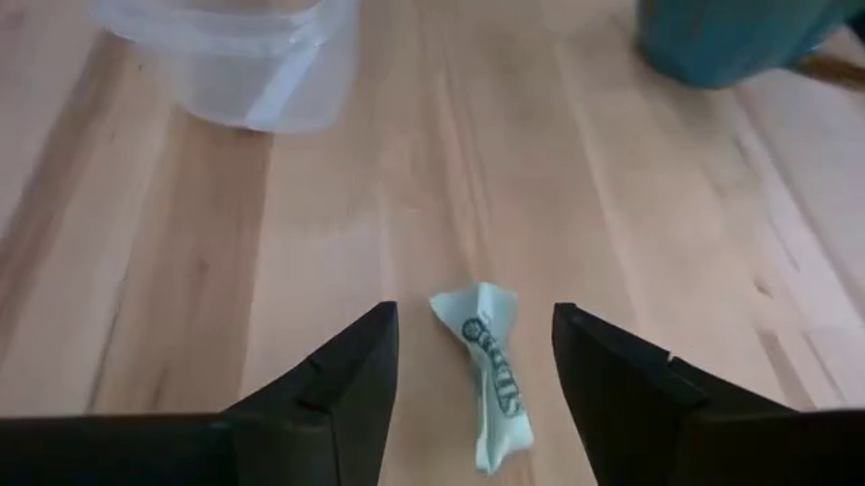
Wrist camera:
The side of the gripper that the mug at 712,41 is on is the right.
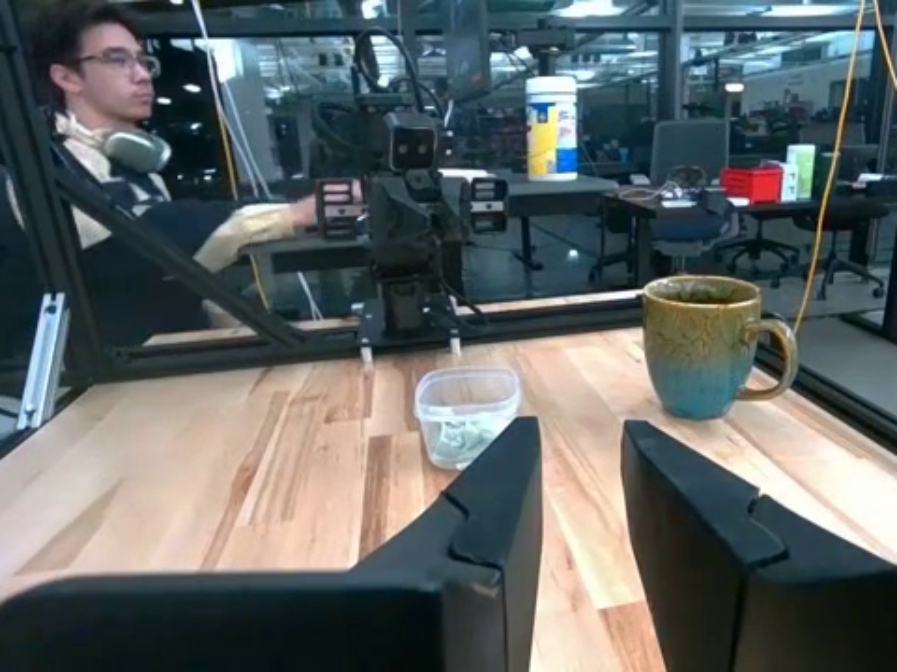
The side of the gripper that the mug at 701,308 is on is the right.
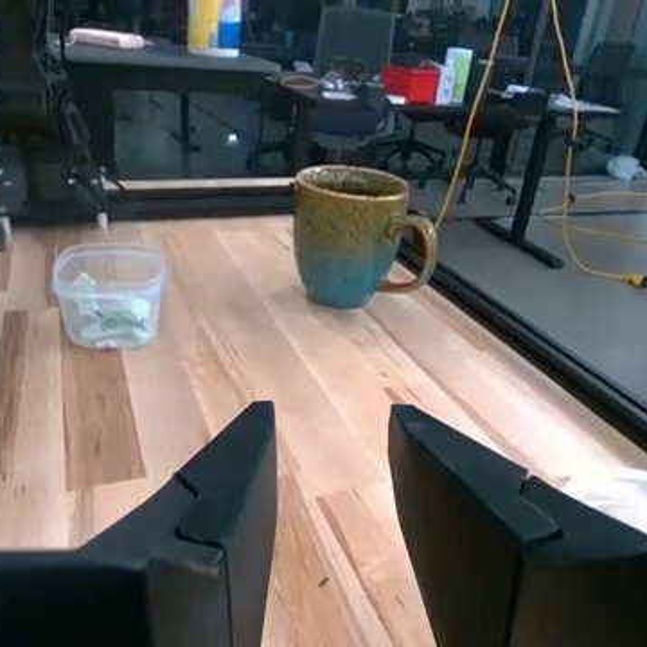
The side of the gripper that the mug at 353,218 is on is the right.
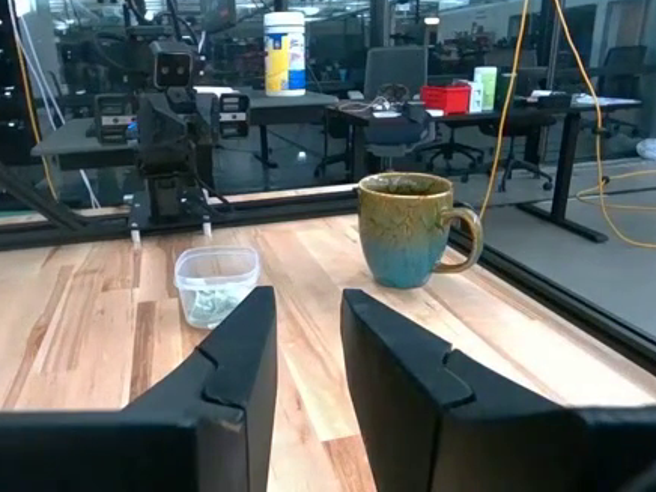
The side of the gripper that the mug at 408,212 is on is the right.
